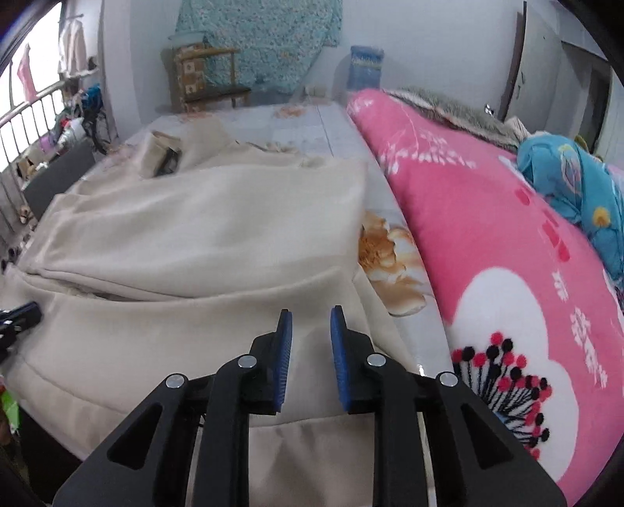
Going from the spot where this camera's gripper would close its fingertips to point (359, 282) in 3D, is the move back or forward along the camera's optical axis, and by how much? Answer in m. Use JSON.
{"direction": "forward", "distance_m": 0.021}

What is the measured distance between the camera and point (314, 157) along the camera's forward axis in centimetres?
28.8

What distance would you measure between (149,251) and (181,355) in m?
0.100

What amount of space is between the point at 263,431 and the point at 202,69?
82.59 inches

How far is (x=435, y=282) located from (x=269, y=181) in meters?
0.188

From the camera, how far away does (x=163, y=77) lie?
1.235 meters

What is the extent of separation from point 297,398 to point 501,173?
0.501 meters

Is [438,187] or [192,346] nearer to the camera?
[192,346]

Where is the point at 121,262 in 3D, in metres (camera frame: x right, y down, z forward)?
(-0.161, 0.004, 0.160)

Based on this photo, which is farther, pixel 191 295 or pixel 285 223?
pixel 285 223

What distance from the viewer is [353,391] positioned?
0.219ft

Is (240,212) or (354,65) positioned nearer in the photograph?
(240,212)

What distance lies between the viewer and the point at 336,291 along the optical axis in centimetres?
14.4

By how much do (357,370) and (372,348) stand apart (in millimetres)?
14

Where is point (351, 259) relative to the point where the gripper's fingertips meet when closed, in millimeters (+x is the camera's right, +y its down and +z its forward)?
(27, -35, 32)

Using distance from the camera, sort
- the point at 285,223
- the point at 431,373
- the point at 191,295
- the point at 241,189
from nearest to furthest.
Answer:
1. the point at 431,373
2. the point at 191,295
3. the point at 285,223
4. the point at 241,189

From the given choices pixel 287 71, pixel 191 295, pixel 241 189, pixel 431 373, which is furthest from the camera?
pixel 287 71

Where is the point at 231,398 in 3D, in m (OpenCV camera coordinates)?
(-0.023, 0.041, 0.059)

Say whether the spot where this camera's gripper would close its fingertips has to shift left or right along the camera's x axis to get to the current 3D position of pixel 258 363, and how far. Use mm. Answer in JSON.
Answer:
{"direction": "left", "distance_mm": 19}

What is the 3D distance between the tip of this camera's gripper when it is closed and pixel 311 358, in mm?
20

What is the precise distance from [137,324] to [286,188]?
181 mm

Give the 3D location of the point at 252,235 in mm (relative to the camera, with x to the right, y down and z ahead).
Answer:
(-44, -18, 183)

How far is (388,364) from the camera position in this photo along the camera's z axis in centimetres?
7.4

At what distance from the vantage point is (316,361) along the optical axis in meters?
0.124

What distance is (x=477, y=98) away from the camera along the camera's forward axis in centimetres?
138.8

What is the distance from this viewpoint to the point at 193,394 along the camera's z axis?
0.065 m

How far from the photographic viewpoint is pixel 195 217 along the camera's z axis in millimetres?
199
